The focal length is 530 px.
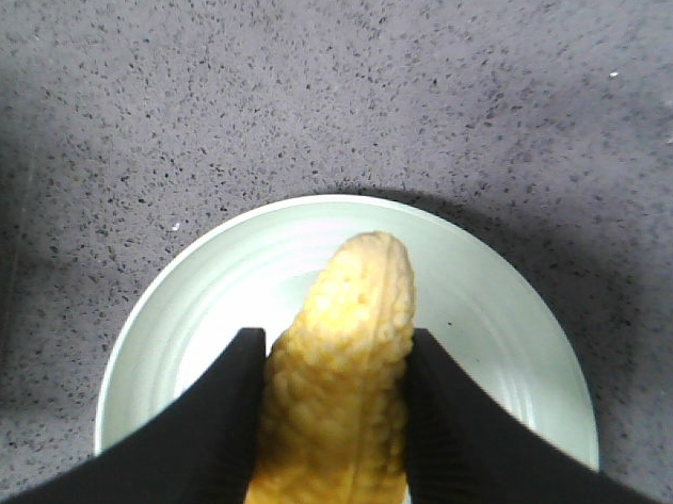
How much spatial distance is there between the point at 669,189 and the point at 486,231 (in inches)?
3.29

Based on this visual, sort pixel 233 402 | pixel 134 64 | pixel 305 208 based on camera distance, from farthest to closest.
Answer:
pixel 134 64, pixel 305 208, pixel 233 402

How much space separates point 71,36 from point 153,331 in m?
0.165

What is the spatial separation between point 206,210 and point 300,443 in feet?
0.660

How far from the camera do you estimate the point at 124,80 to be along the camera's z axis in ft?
0.888

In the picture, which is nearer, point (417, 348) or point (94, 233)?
point (417, 348)

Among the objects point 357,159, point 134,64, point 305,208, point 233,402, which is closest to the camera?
point 233,402

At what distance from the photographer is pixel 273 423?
7.9 centimetres

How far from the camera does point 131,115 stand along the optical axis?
269mm

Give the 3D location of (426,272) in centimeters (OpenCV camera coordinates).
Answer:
(3.8, 0.9, 22.5)

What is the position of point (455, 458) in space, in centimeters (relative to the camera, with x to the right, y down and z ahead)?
(1.6, 2.7, 7.0)

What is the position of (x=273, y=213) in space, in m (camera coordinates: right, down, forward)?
(-0.027, -0.017, 0.227)

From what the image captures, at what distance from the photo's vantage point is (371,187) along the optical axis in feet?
0.811

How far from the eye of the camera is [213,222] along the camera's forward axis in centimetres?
25.8

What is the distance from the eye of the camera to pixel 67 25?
0.277 meters

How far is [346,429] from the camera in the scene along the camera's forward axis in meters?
0.097

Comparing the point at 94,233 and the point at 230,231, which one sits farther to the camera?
the point at 94,233

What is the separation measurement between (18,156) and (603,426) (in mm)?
311

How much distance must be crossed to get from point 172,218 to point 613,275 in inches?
8.18

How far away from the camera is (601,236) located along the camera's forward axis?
0.238 meters

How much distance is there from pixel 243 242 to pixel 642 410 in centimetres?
18.9

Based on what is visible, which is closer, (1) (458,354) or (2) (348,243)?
(2) (348,243)

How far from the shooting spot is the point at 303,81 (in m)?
0.259
